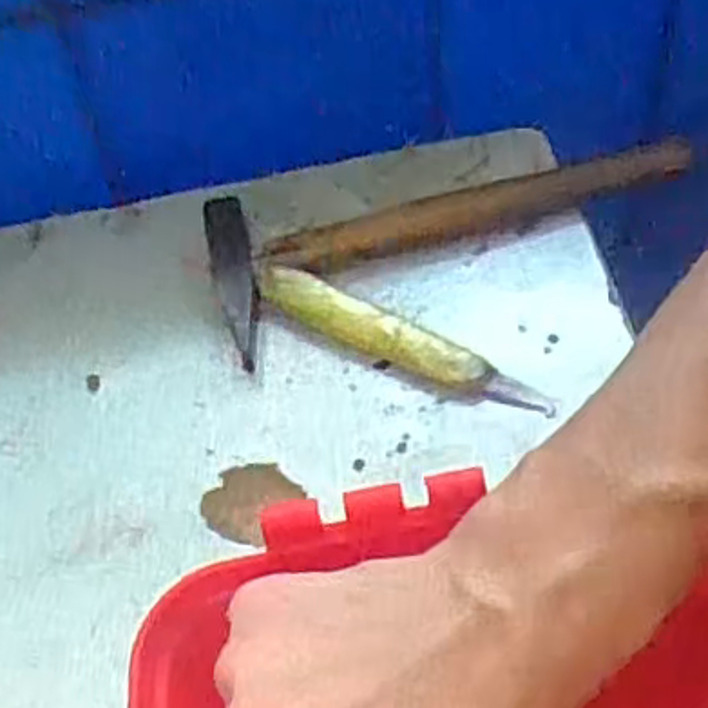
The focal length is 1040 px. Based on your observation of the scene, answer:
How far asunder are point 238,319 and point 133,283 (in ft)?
0.197

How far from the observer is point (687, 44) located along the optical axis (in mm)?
648

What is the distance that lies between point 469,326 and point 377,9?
199 millimetres

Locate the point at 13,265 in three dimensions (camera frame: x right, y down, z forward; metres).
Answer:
(-0.163, -0.043, 0.508)

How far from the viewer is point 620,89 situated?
2.223 feet

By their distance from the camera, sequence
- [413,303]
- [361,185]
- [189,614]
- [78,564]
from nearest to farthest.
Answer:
[189,614] → [78,564] → [413,303] → [361,185]

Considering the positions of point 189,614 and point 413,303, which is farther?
point 413,303

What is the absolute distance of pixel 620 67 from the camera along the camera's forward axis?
654 millimetres

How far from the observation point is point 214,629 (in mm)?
305

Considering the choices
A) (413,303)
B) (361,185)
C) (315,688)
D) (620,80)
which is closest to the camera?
(315,688)

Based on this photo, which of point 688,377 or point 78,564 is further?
point 78,564

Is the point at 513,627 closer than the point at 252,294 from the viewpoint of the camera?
Yes

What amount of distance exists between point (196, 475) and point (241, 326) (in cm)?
7.1

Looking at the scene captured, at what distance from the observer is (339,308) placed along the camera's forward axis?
451 millimetres

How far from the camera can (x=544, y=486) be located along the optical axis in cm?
27.7

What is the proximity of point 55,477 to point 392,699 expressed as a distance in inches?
8.89

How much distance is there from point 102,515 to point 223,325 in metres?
0.097

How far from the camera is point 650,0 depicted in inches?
23.47

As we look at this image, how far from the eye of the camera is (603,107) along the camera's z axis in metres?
0.694

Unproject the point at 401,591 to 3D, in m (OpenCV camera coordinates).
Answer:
(0.012, 0.061, 0.270)

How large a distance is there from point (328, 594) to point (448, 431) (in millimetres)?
157

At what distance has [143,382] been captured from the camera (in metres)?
0.453

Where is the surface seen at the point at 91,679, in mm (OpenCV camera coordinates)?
(-93, 116, 377)
